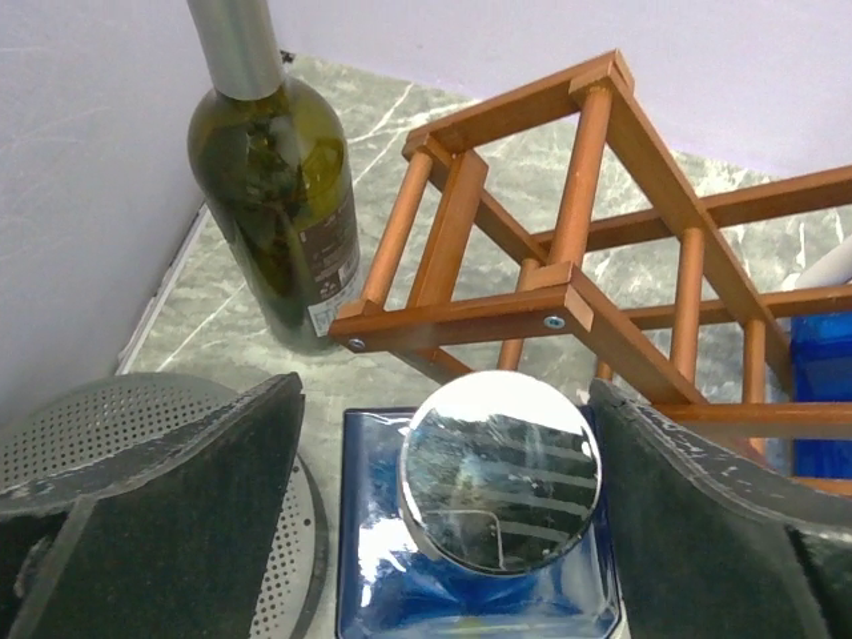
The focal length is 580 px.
### Which way must you shift to be aligned with the silver cap seen at (224, 27): left or right?
Left.

### How far apart sideways are the gripper tips and the bottle, and in what direction?
8.4 cm left.

### Compute the distance between the fingertips and the blue container seen at (844, 342).
35.5 cm.

